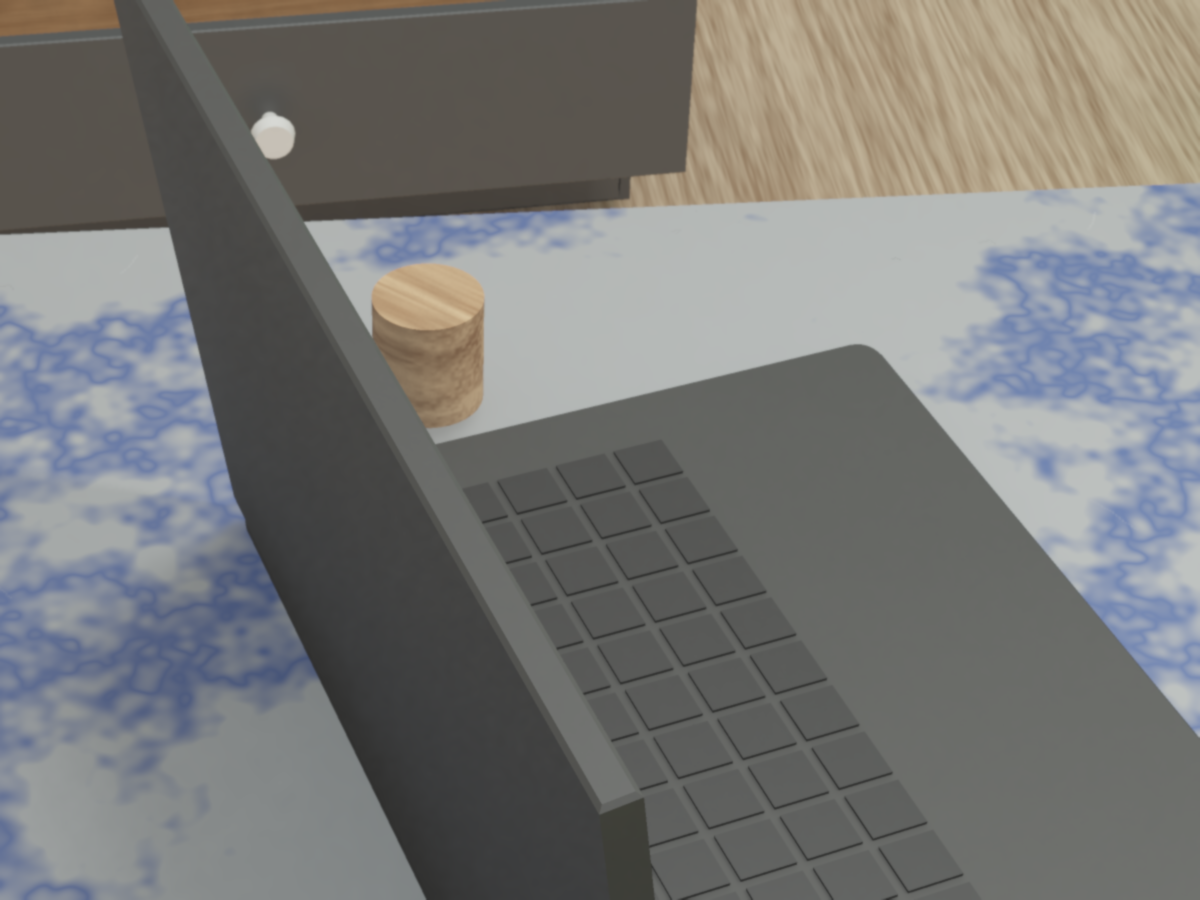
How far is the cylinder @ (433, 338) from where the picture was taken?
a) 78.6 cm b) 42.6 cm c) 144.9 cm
a
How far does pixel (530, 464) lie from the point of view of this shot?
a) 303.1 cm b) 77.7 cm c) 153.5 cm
b
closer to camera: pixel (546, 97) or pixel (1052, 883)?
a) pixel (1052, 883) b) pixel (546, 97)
a
